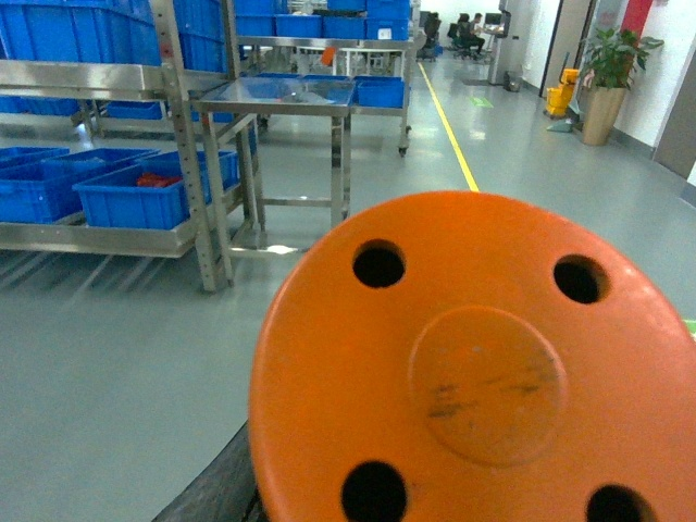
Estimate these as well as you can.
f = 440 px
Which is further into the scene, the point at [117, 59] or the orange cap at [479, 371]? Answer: point at [117, 59]
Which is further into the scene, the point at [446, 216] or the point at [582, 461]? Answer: point at [446, 216]
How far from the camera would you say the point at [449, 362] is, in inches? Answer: 2.8
